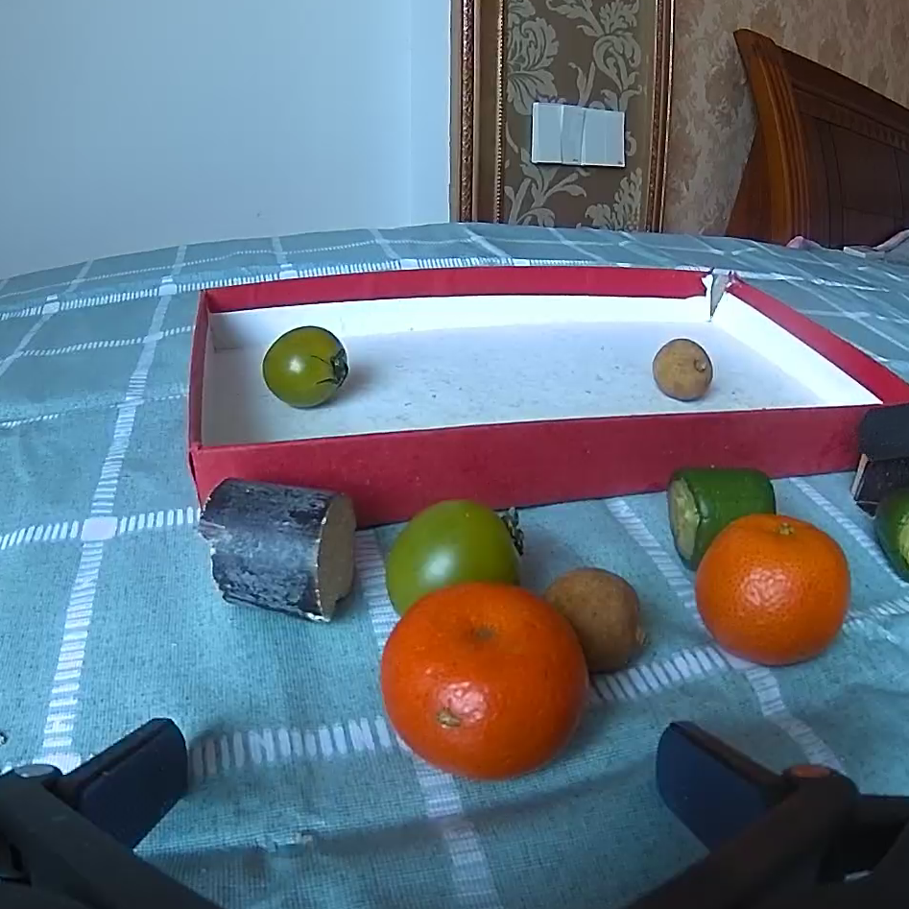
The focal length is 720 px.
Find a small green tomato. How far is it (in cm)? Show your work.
Pixel: (304, 365)
Edge pixels: (276, 397), (335, 337)
Span in the image = √((335 − 276)² + (397 − 337)²) = 84 px
Actual span ≈ 3.5 cm
Distance from the camera = focal length × actual span / span in the image = 720 × 3.5 / 84 = 30.0 cm
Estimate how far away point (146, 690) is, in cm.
17.2
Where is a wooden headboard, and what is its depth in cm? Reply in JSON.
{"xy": [856, 158], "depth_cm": 114.3}
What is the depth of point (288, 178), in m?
0.814
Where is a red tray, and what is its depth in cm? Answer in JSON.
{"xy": [520, 470], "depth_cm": 22.8}
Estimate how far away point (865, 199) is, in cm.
119.2
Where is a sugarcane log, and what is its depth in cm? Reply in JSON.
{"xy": [280, 547], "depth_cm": 17.6}
